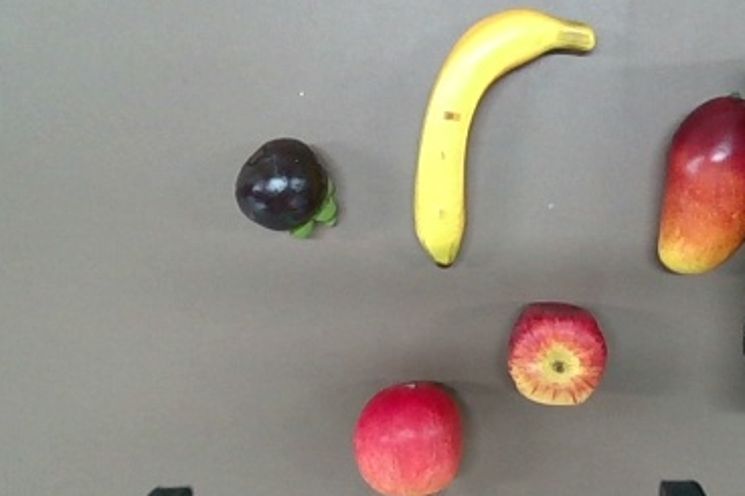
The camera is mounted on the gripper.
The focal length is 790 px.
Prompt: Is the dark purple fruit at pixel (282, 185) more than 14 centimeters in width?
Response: no

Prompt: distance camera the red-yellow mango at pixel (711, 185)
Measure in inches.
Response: 19.6

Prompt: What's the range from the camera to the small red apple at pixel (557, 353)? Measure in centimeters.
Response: 51.5

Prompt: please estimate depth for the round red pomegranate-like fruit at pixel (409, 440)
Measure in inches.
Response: 20.5

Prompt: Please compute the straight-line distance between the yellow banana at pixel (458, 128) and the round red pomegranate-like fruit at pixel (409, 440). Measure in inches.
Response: 8.2

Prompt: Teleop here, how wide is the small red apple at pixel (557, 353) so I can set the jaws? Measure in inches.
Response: 2.6

